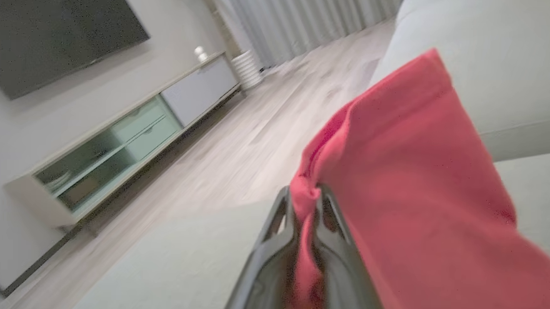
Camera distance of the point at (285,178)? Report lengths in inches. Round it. 53
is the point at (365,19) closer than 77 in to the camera No.
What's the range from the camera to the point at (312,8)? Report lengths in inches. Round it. 139
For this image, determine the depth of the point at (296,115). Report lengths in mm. 2002
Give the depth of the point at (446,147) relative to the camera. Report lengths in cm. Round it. 14
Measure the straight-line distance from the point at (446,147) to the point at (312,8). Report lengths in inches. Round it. 150
